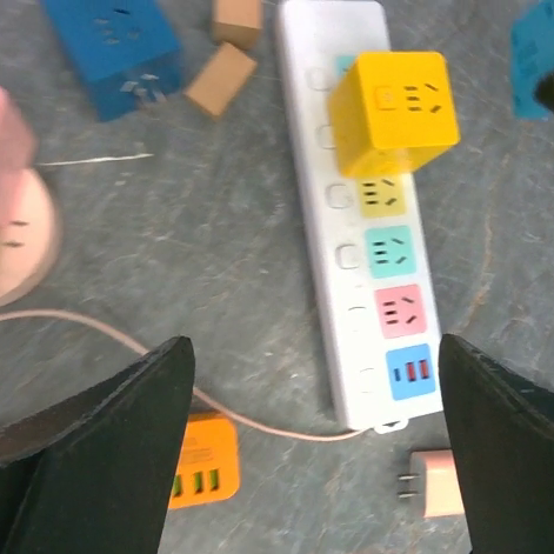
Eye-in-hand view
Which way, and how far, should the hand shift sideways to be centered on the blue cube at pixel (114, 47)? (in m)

Left 0.114 m

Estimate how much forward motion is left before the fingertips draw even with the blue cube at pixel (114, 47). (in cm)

20.6 cm

